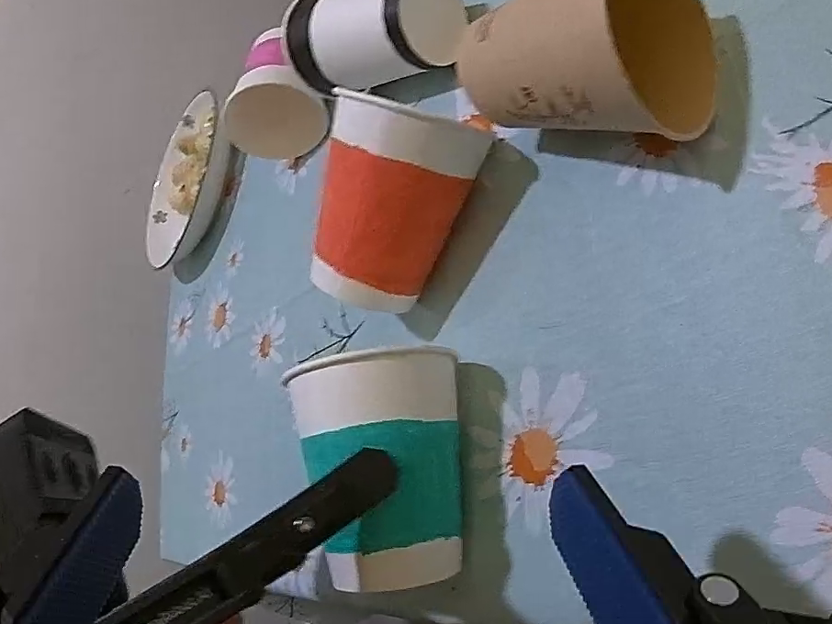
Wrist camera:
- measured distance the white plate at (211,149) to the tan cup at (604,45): 436 millimeters
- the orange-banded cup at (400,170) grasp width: 60 millimeters
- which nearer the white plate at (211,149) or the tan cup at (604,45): the tan cup
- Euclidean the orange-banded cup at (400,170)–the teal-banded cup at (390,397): 92 millimeters
